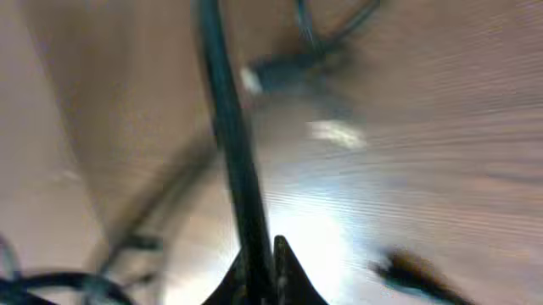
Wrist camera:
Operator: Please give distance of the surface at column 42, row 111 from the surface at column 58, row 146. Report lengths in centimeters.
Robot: about 8.1 centimeters
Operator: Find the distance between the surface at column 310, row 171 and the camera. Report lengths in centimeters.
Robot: about 21.6 centimeters
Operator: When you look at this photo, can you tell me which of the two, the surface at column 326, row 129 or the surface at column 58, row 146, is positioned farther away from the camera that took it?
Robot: the surface at column 58, row 146
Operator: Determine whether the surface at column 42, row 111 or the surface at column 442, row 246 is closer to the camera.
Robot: the surface at column 442, row 246
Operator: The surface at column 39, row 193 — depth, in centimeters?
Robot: about 58.4 centimeters
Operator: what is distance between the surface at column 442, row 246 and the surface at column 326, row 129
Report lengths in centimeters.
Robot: about 10.3 centimeters
